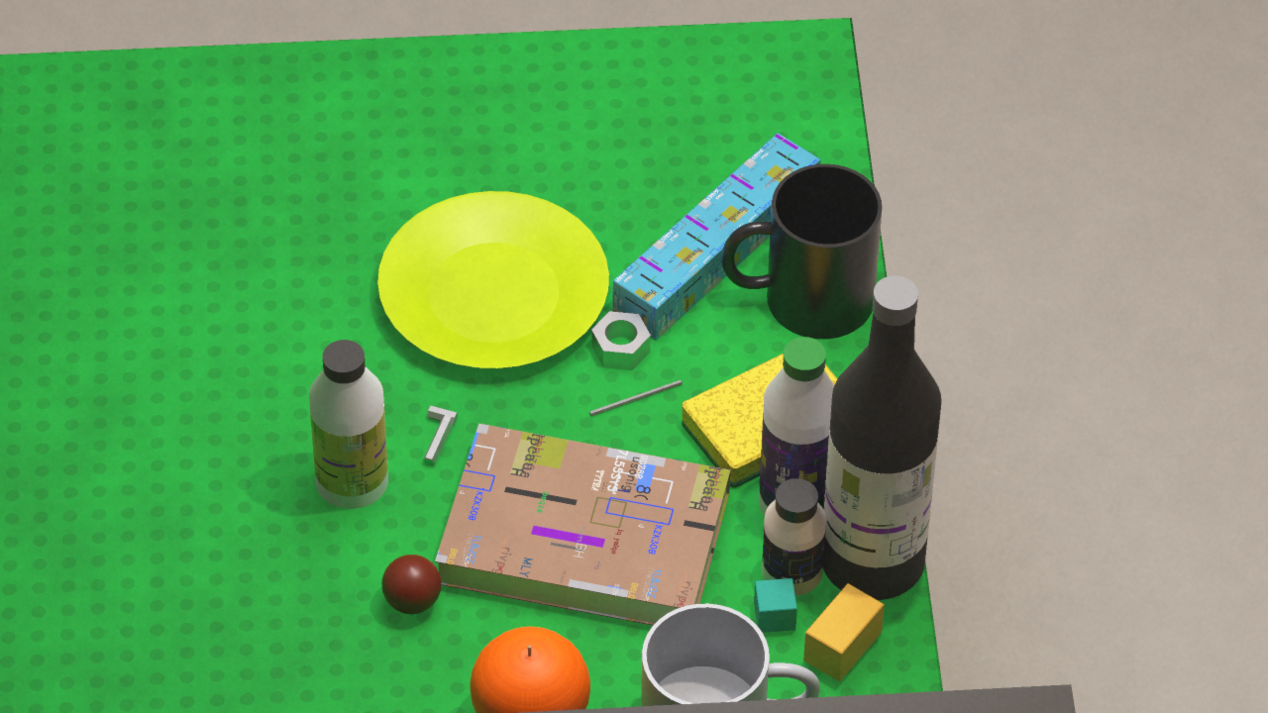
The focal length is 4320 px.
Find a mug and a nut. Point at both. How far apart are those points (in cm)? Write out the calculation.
Mug: pixel (817, 251), depth ≈ 318.8 cm
Nut: pixel (617, 329), depth ≈ 325.9 cm
Offset across the image ≈ 15.9 cm
Depth offset = 325.9 - 318.8 = 7.1 cm
Total distance = √(offset across the image² + depth offset²) = √(15.9² + 7.1²) = 17.4 cm
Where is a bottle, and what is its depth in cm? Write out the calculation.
Position in the image: (348, 429)
Edge pixels: (311, 426), (385, 421)
Span in pixels = √((385 - 311)² + (426 - 421)²) = 74 px
True span ≈ 5.3 cm
Distance = focal length · true span / span in pixels = 4320 · 5.3 / 74 = 309.4 cm
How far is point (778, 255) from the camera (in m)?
3.223
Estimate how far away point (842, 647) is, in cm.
304.4
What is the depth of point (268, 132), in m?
3.395
